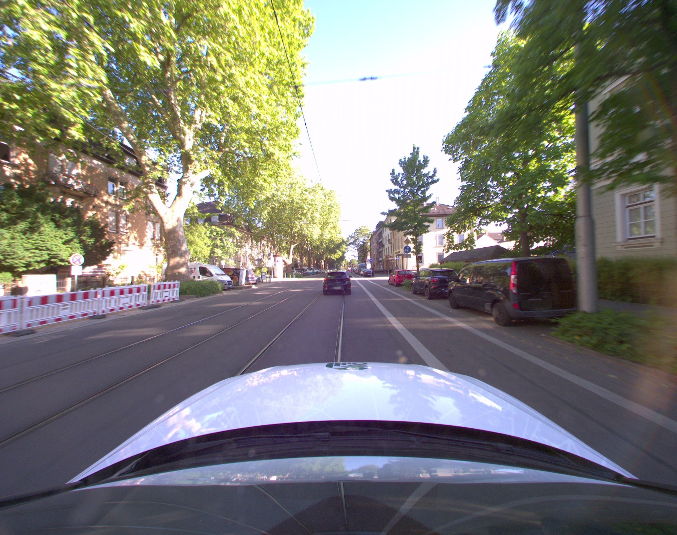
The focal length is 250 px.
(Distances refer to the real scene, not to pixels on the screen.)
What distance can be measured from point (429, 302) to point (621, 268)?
6454mm

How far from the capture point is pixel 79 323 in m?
8.58

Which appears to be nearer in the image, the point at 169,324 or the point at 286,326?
the point at 286,326

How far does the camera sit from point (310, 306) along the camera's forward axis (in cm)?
1075

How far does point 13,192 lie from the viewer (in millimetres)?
16135

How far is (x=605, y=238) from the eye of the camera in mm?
10591

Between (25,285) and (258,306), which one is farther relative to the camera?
(25,285)

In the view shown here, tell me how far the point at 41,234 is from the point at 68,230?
1.22 meters

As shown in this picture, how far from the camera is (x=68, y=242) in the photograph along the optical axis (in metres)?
16.3

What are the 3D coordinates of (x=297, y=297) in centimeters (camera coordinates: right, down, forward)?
(-265, 178, 1452)

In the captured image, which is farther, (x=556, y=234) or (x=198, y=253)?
(x=198, y=253)

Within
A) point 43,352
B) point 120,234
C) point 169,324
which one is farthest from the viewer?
point 120,234

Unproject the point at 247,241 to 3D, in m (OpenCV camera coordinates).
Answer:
(-22.00, -5.52, 58.40)

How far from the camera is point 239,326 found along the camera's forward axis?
7110 mm

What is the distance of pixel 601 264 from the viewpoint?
30.3 feet

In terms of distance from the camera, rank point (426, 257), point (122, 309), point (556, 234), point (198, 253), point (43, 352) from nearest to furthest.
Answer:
point (43, 352) → point (122, 309) → point (556, 234) → point (198, 253) → point (426, 257)

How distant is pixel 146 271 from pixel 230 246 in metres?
15.5

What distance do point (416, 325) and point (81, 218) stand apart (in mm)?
23856

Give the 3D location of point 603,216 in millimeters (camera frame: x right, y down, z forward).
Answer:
(10913, -2026, 10601)

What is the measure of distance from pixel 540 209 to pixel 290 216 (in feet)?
125

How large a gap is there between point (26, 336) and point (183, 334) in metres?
4.82

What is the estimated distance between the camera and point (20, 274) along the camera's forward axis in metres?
15.5

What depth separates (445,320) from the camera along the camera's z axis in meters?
7.57
